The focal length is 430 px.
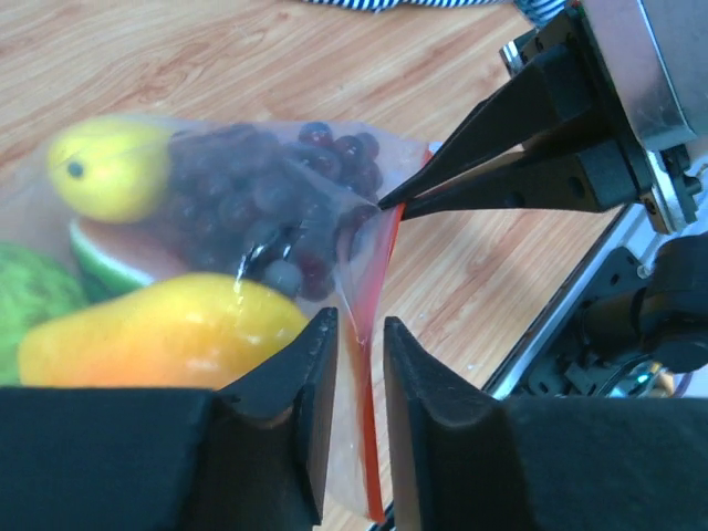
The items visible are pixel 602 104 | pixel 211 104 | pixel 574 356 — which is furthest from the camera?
pixel 574 356

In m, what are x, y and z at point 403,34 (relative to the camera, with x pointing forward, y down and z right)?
(0.444, -0.243, 0.044)

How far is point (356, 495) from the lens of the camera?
0.997ft

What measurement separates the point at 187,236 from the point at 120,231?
3.6cm

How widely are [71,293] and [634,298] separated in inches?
15.32

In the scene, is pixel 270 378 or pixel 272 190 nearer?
pixel 270 378

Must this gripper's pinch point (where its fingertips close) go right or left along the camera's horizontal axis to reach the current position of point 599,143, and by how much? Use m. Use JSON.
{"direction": "right", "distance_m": 0.073}

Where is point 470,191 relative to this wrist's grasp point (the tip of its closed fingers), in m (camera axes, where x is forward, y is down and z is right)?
(0.034, -0.051, 0.047)

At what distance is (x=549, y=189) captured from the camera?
15.2 centimetres

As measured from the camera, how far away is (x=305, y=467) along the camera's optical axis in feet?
0.290

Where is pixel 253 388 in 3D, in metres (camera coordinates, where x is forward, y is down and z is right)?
(0.081, 0.022, -0.020)

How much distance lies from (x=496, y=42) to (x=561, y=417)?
0.541 meters

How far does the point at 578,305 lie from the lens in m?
0.406

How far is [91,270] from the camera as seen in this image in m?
0.209

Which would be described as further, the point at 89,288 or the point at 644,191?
the point at 89,288

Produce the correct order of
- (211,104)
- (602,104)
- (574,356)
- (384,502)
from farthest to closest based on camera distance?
(574,356), (211,104), (384,502), (602,104)

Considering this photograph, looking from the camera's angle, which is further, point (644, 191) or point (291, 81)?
point (291, 81)

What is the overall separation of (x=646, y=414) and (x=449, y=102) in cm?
44.8

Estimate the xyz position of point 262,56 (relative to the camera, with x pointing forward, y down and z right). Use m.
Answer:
(0.387, -0.191, -0.088)

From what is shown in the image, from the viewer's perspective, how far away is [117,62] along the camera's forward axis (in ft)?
1.129

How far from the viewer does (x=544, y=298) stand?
407mm

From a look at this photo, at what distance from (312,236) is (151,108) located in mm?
222

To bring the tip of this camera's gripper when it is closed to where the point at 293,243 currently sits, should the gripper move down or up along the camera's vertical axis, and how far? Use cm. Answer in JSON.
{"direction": "up", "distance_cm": 3.1}

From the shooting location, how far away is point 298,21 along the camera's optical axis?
1.341 ft

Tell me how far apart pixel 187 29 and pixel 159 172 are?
0.215 m

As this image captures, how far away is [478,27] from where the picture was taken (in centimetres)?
48.2

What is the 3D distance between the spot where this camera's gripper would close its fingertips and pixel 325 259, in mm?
66
